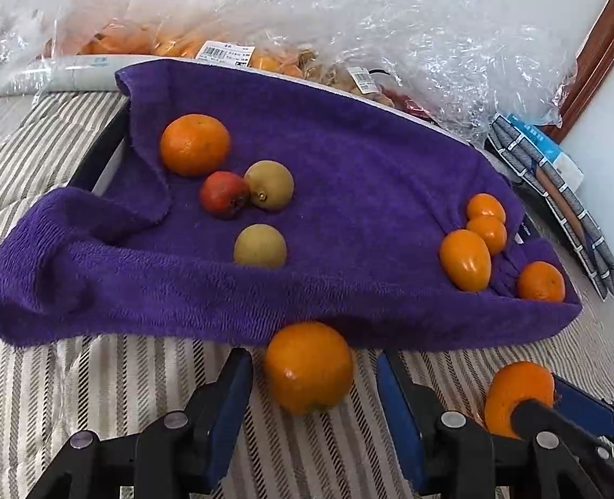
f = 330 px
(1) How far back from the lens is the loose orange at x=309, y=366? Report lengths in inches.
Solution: about 4.1 inches
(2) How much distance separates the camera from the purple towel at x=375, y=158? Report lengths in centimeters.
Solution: about 26.5 centimeters
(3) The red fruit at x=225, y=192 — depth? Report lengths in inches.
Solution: about 6.1 inches
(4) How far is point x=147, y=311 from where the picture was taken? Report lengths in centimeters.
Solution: about 10.9 centimeters
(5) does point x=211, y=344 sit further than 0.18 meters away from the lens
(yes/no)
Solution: no
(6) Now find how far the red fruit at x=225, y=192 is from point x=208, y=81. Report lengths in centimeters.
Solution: about 13.3 centimeters
